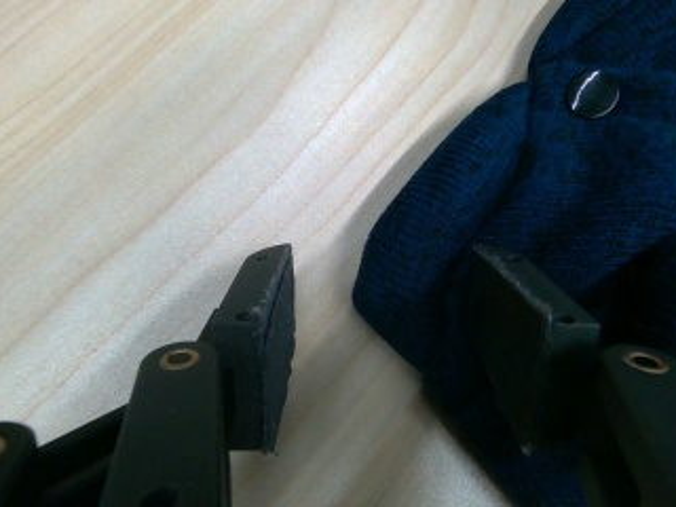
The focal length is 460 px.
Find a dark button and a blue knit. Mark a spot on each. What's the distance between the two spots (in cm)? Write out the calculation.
Dark button: pixel (592, 89), depth ≈ 10.1 cm
Blue knit: pixel (636, 197), depth ≈ 10.1 cm
Difference across the image ≈ 2.6 cm
Depth difference = 10.1 - 10.1 = 0.0 cm
Straight-line distance = √(difference across the image² + depth difference²) = √(2.6² + 0.0²) = 2.6 cm
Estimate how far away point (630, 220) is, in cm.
9.3
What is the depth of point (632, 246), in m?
0.09
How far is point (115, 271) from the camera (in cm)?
11.2
